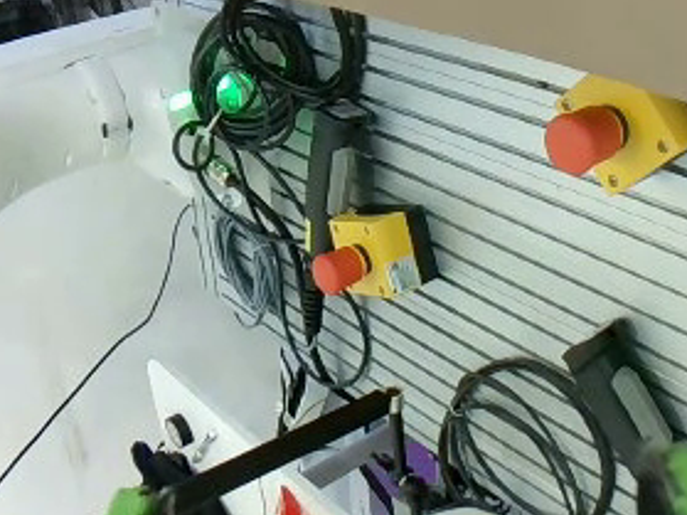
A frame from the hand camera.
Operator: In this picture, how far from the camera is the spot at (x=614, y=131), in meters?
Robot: about 0.515 meters
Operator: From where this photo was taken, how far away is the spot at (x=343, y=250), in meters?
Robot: about 0.797 meters
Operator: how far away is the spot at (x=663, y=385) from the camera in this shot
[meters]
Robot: about 0.647 meters
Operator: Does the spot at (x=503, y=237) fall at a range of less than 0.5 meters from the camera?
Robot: no
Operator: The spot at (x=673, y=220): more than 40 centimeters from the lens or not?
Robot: yes
